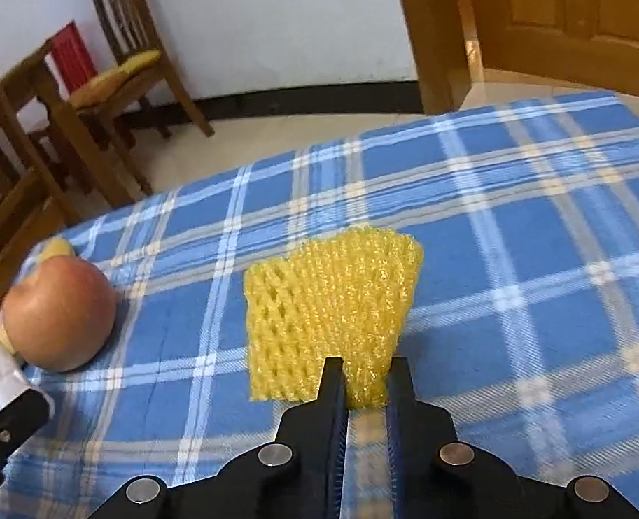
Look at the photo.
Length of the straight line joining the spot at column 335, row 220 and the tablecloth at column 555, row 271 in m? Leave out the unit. 0.128
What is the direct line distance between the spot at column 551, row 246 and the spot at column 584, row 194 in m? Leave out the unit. 0.047
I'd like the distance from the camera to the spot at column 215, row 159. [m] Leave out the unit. 1.630
